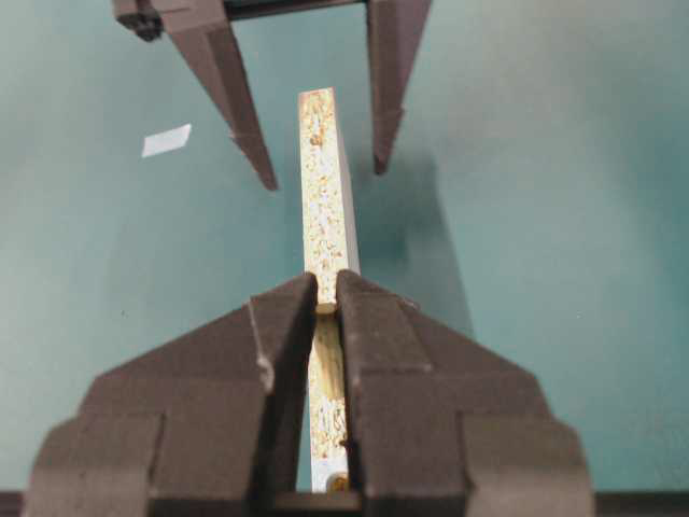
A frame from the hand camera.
<question>Depth reading at pixel (600, 291) (mm)? Digits only.</question>
<answer>279</answer>
<question>Depth reading at pixel (58, 447) (mm)? Digits only.</question>
<answer>79</answer>
<question>Depth reading at pixel (631, 176) (mm)? Digits only.</question>
<answer>321</answer>
